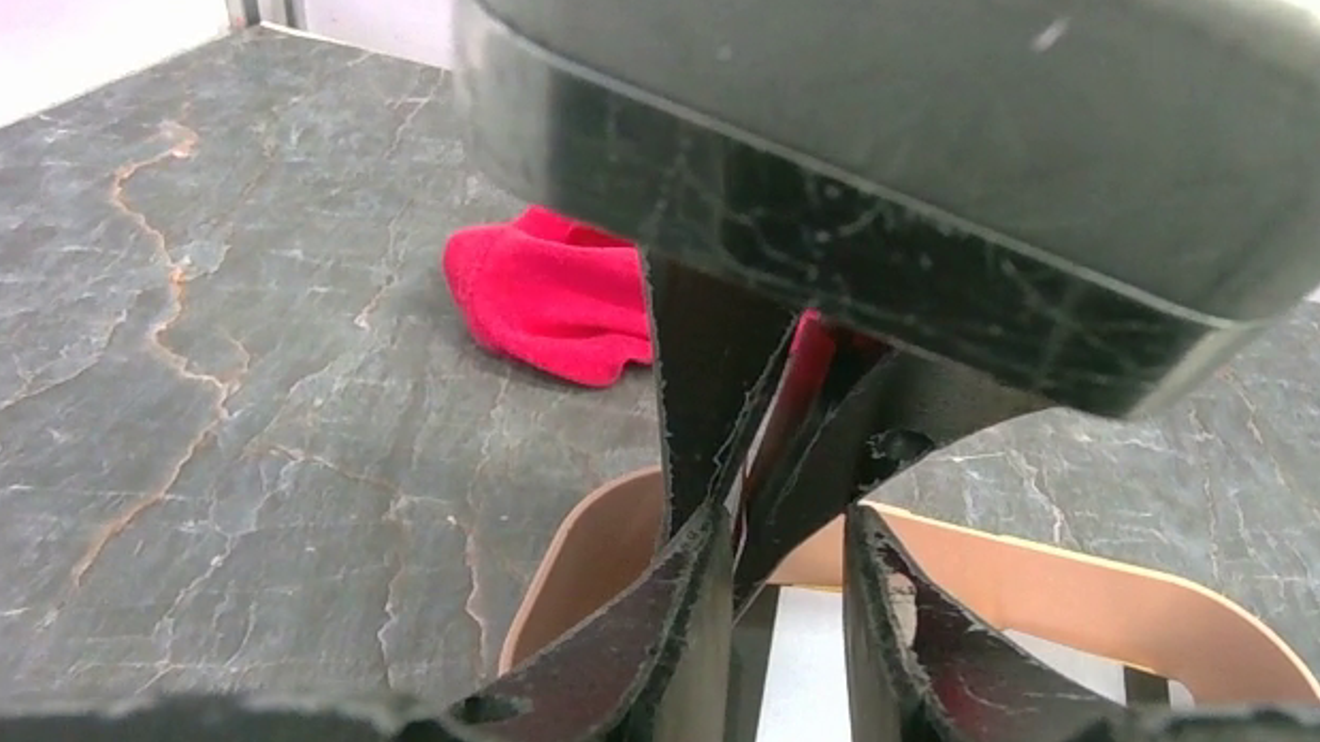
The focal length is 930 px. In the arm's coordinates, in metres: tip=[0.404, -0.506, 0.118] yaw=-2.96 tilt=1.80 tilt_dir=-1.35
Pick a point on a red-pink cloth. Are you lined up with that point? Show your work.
Red-pink cloth: at (551, 295)
Spot straight below the gripper: (785, 527)
Gap right in the picture ≈ -0.073 m
Gap up in the picture ≈ 0.172 m
Picture right, in the arm's axes = (cos(yaw), sin(yaw)) = (cos(-2.96), sin(-2.96)) = (-0.984, -0.181)
Picture up, in the arm's axes = (-sin(yaw), cos(yaw)) = (0.181, -0.984)
Move = gap right * picture right + gap up * picture up = -0.073 * (-0.984, -0.181) + 0.172 * (0.181, -0.984) = (0.103, -0.156) m
Goal = tip + move = (0.404, -0.506) + (0.103, -0.156) = (0.507, -0.662) m
Length of the move = sqrt(0.103^2 + (-0.156)^2) = 0.187 m
Lined up (within 0.02 m)? 0.187 >= 0.02, so no
